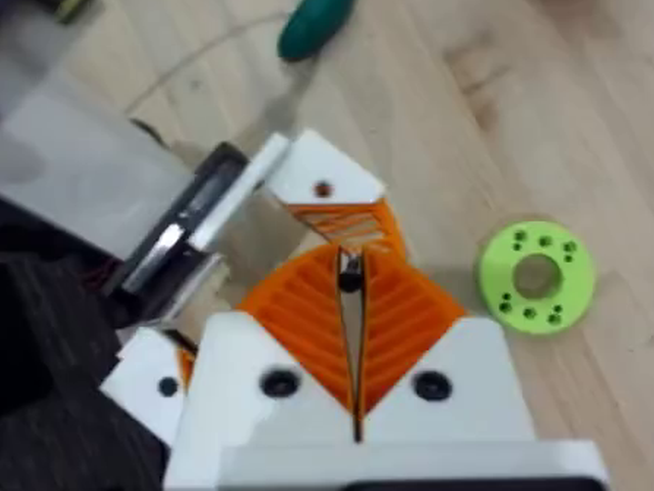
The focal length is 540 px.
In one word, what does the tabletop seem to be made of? Wood
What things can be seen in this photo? White and orange gripper fingers, a lime green ring with holes, a dark green object, and some black and silver parts are on or above a pale wooden surface.
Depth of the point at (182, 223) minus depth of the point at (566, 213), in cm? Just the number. -16.8
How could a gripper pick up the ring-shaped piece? Grip it by its outer edges
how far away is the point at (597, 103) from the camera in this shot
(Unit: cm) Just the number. 42.9
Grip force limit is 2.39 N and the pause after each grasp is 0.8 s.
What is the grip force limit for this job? 2.39 N
